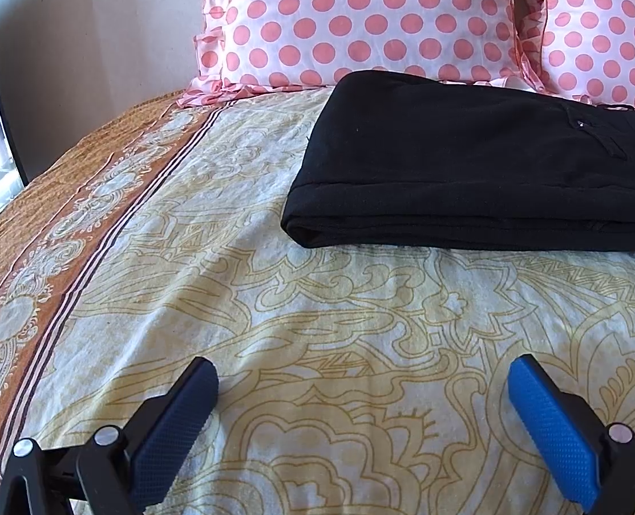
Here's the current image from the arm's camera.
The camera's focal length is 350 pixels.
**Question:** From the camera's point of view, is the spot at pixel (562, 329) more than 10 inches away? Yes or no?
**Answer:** No

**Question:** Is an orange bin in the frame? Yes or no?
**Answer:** No

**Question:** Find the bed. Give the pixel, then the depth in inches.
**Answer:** (366, 348), 4.8 inches

